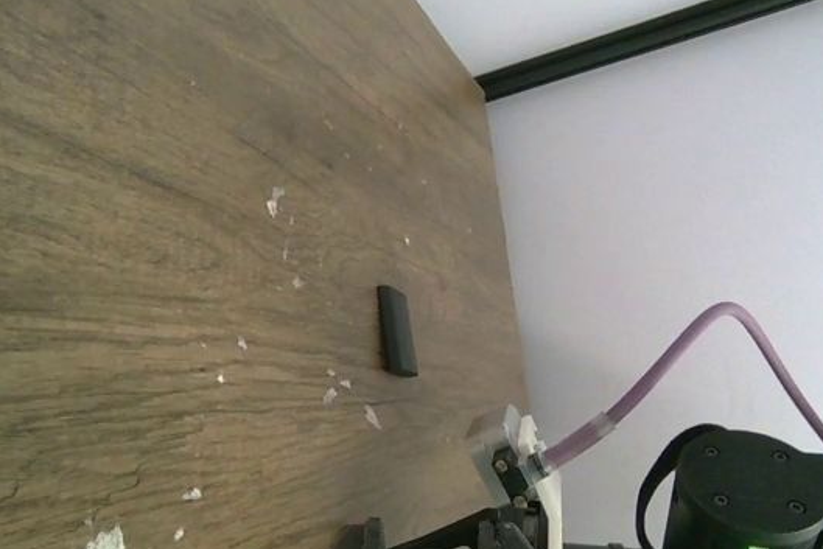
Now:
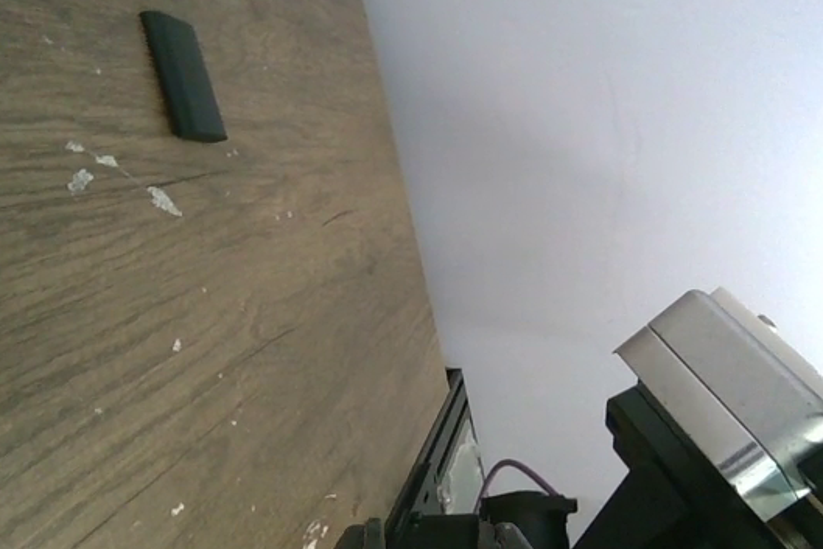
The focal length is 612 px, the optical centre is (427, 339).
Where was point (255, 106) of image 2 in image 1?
[434, 353]
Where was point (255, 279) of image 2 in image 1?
[420, 488]
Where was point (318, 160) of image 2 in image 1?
[471, 398]
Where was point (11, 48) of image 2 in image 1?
[311, 307]
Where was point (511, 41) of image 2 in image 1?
[633, 315]
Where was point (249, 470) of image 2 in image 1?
out of view
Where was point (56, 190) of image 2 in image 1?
[317, 400]
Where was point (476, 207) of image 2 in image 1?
[596, 453]
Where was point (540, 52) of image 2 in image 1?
[659, 326]
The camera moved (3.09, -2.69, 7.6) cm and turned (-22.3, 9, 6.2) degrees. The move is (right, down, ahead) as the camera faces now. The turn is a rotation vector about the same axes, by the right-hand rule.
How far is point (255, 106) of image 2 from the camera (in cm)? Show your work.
Match in image 1: (434, 353)
Lens distortion: small
Corrected for the turn = (434, 353) rotated by (22.3, -9, -6.2) degrees = (321, 108)
Parallax in x = 321 - 255 = 66 px
Pixels from centre = 321 - 427 = -106 px
Depth = (focal length * move right - pixels from centre * move ahead) / parallax = (612 * 3.09 - (-106) * 7.6) / 66 = (1891.08 - (-805.6)) / 66 = 2696.68 / 66 = 40.9 cm
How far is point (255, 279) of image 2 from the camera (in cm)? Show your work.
Match in image 1: (420, 488)
Lens distortion: small
Corrected for the turn = (420, 488) rotated by (22.3, -9, -6.2) degrees = (326, 252)
Parallax in x = 326 - 255 = 71 px
Pixels from centre = 326 - 427 = -101 px
Depth = (focal length * move right - pixels from centre * move ahead) / parallax = (612 * 3.09 - (-101) * 7.6) / 71 = (1891.08 - (-767.6)) / 71 = 2658.68 / 71 = 37.4 cm
